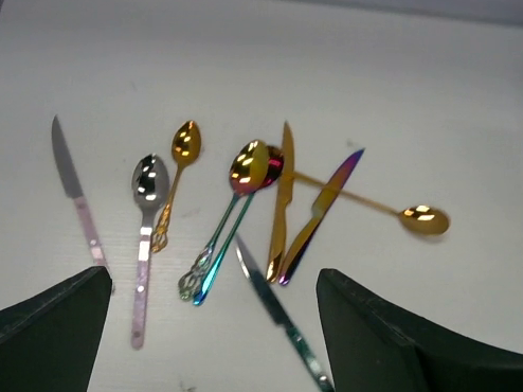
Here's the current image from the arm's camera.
Once the picture is rotated 180 degrees, which would have the smaller top-origin y pixel value, the teal-handled knife at (252, 272) or the gold spoon at (186, 142)?
Answer:
the teal-handled knife
Someone told to hand over the right one of the gold spoon at (186, 142) and the gold knife at (286, 184), as seen in this photo, gives the gold spoon at (186, 142). Was that wrong?
Answer:
yes
Which of the teal-handled knife at (252, 272) or the purple-pink knife at (61, 156) sits with a smaller gap to the image's upper border?
Answer:
the purple-pink knife
If the gripper needs to reach the gold knife at (286, 184), does it go left or right from the camera's viewpoint?
Answer:
right
